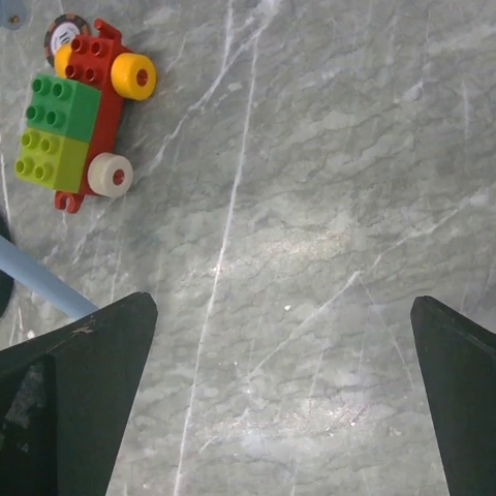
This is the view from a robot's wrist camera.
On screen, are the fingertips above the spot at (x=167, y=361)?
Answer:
Yes
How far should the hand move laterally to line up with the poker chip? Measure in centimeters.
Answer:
15.5 cm to the left
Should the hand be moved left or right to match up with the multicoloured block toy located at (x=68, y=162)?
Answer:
Left
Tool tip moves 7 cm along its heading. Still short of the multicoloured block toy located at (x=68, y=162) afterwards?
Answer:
Yes
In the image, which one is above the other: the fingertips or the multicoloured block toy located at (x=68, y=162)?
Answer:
The multicoloured block toy located at (x=68, y=162)
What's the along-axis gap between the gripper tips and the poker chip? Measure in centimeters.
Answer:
Approx. 23.6 cm
